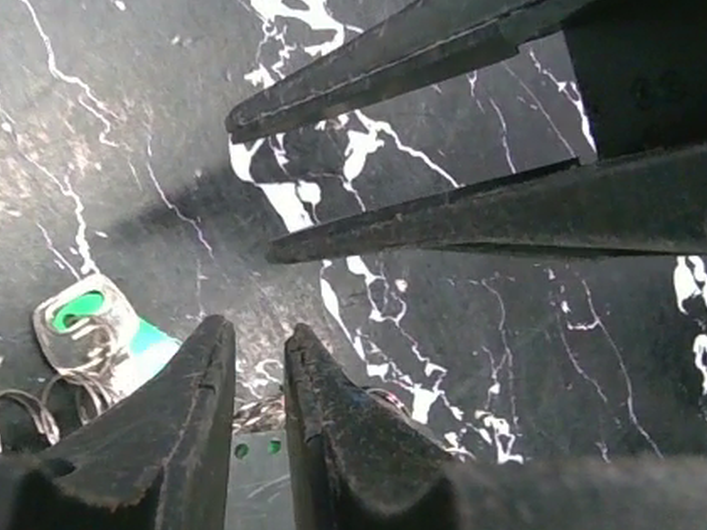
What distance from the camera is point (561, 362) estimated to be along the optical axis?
10.78 inches

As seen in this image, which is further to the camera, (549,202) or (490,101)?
(490,101)

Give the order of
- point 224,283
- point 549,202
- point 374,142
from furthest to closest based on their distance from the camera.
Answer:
point 374,142 → point 224,283 → point 549,202

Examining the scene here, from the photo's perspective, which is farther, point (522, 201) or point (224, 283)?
point (224, 283)

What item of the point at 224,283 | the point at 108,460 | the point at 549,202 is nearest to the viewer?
the point at 108,460

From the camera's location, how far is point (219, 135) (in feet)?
0.681

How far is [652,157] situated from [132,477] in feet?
0.279

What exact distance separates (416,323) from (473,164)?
0.200 ft

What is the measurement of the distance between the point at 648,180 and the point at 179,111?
133 mm

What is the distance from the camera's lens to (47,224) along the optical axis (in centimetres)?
18.0

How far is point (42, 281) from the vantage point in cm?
17.9

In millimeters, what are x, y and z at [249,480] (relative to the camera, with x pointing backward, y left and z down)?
(-206, 30, 61)

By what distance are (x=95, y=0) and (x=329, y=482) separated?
0.167m

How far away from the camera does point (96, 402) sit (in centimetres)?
18.4

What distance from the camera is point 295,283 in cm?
21.8

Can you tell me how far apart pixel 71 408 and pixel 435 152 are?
0.467 ft

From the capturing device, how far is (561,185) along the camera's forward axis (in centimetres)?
11.6

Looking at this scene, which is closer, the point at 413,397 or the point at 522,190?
the point at 522,190

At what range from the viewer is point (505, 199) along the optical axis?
0.120m

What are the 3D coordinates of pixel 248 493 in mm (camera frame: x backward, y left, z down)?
(-205, 30, 65)

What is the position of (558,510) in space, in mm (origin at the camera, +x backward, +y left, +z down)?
(-33, -9, 11)

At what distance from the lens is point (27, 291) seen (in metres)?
0.176

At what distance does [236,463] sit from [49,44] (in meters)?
0.125
